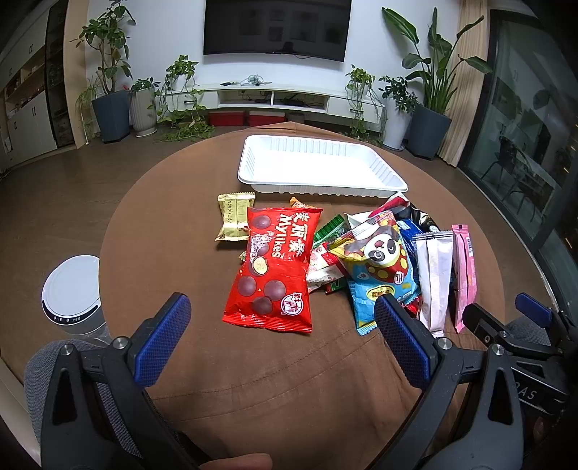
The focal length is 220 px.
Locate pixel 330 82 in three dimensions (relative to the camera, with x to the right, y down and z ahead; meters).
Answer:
(0.461, -1.459, 1.830)

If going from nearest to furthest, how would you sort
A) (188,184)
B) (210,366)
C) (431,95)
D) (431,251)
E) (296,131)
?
(210,366)
(431,251)
(188,184)
(296,131)
(431,95)

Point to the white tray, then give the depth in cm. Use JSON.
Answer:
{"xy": [318, 166], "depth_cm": 48.6}

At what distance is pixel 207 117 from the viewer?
6.264 feet

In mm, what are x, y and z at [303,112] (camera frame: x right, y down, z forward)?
(191, -1123, 1924)

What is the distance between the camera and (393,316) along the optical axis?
85 millimetres

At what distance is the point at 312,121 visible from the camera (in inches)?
78.93

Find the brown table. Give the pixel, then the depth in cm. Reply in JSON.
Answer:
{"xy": [163, 231], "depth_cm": 29.6}

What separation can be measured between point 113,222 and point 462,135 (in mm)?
2941

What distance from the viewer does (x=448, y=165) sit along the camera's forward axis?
205.7 cm

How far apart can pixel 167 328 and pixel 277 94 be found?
2201 millimetres

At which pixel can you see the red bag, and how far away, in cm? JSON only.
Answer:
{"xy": [274, 265], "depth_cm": 22.1}

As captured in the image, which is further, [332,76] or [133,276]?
[332,76]

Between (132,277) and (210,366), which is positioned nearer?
(210,366)

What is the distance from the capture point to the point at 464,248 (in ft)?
0.709

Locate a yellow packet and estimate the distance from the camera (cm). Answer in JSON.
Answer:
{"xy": [234, 220], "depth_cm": 30.4}

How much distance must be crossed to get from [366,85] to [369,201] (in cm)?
187.6

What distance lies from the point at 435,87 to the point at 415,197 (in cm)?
216.7

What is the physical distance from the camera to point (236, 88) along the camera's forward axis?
5.464ft

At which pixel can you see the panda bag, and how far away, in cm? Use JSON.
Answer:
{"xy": [379, 267], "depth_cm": 21.4}

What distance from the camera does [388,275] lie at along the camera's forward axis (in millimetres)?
213

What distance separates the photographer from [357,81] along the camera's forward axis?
1.620 metres
